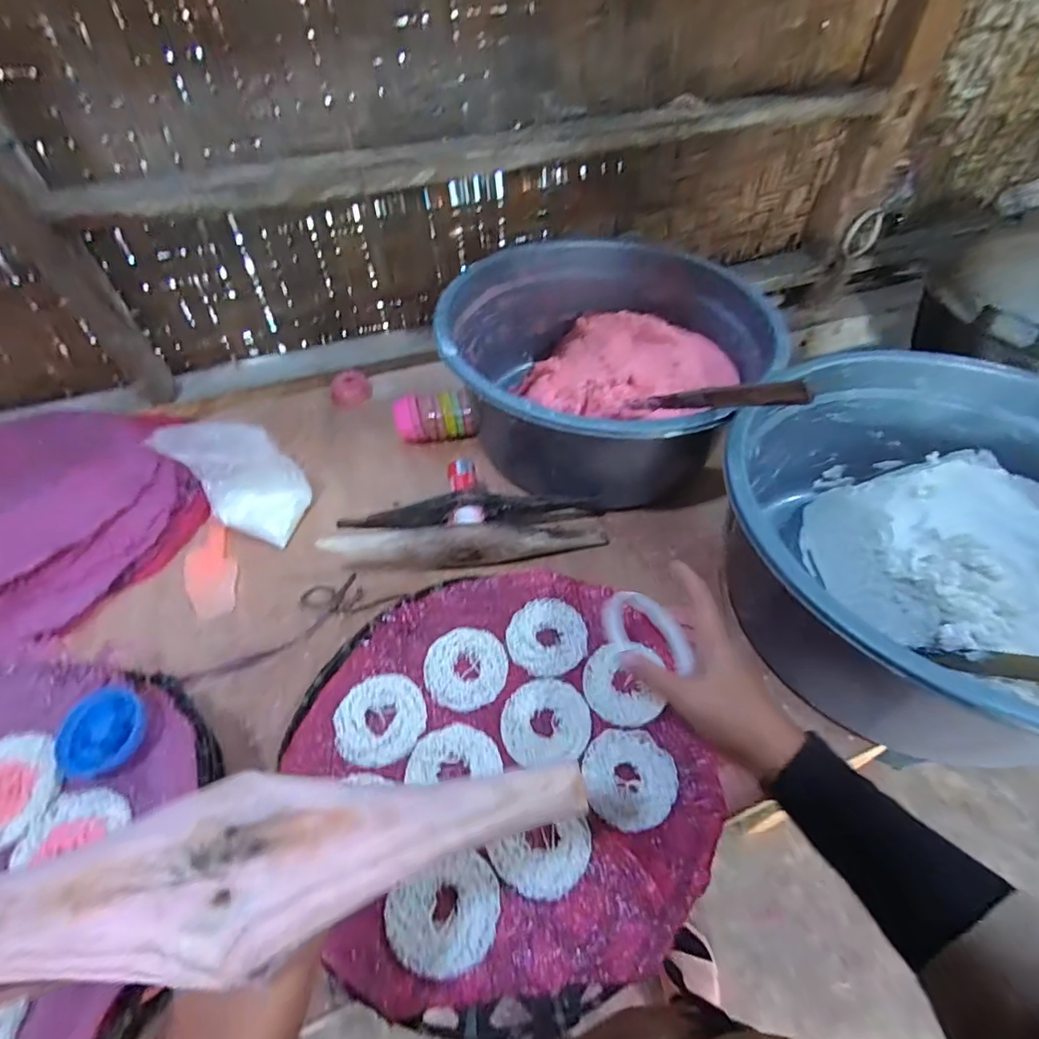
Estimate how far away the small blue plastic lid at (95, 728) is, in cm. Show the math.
Opposite edges: (100, 687), (100, 779)
Real size ~ 7.0 cm
Size in pixels = 779 - 687 = 92 px
Focal length ~ 530 px
Depth = focal length * real size / size in pixels = 530 * 7.0 / 92 = 40.3 cm
